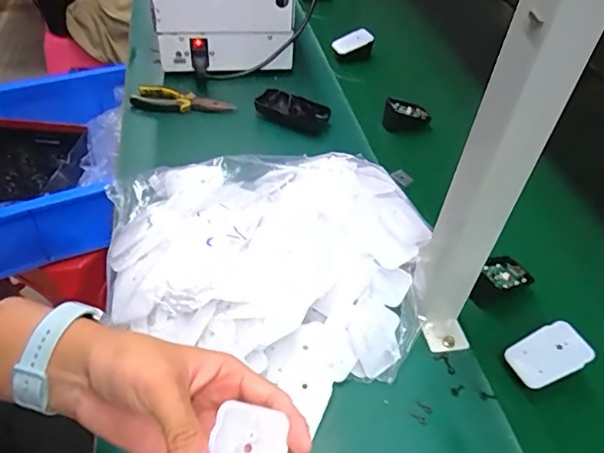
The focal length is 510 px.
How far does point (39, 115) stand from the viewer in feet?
3.45

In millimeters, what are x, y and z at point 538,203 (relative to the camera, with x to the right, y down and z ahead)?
(303, -30, 659)

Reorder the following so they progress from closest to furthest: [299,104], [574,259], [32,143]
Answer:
1. [574,259]
2. [299,104]
3. [32,143]

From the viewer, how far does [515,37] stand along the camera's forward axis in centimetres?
32.3

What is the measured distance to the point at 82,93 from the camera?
1.07 m

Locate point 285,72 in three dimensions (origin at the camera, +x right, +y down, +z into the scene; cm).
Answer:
(-2.7, -25.9, 84.9)

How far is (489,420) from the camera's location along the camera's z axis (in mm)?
446

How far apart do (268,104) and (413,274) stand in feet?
1.27

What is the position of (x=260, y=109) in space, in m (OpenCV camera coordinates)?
(-0.063, -0.177, 0.761)

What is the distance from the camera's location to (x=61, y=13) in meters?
1.44

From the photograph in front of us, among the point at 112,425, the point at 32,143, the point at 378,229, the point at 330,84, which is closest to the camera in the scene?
the point at 112,425

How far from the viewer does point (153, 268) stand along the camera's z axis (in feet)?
1.61

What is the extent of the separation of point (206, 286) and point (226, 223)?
7.4 centimetres

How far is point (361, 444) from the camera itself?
0.42m

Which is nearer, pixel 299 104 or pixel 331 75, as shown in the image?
pixel 299 104

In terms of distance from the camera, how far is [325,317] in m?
0.49

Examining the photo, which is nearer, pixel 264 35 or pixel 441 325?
pixel 441 325

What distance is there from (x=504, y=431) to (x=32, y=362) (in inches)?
14.89

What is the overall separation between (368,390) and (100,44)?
4.436 feet

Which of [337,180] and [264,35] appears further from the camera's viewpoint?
[264,35]

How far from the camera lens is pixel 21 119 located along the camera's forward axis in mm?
1041

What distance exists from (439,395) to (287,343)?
0.14 m

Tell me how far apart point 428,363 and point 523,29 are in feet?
0.99
